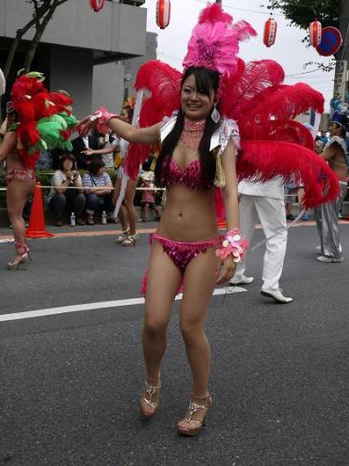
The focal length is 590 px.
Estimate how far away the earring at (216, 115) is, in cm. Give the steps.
Opposite edges: (216, 104), (216, 123)
True size ≈ 8.3 cm
Apparent size = 123 − 104 = 19 px
Depth = focal length × true size ÷ apparent size = 590 × 8.3 ÷ 19 = 257.7 cm
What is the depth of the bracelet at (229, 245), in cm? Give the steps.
Opposite edges: (237, 228), (223, 259)
True size ≈ 15.2 cm
Apparent size = √((237 − 223)² + (259 − 228)²) = 34 px
Depth = focal length × true size ÷ apparent size = 590 × 15.2 ÷ 34 = 263.8 cm
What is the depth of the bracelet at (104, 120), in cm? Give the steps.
Opposite edges: (89, 120), (111, 131)
True size ≈ 11.6 cm
Apparent size = √((111 − 89)² + (131 − 120)²) = 25 px
Depth = focal length × true size ÷ apparent size = 590 × 11.6 ÷ 25 = 273.8 cm
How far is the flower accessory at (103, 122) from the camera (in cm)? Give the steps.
Opposite edges: (90, 121), (110, 131)
True size ≈ 10.6 cm
Apparent size = √((110 − 90)² + (131 − 121)²) = 22 px
Depth = focal length × true size ÷ apparent size = 590 × 10.6 ÷ 22 = 284.3 cm
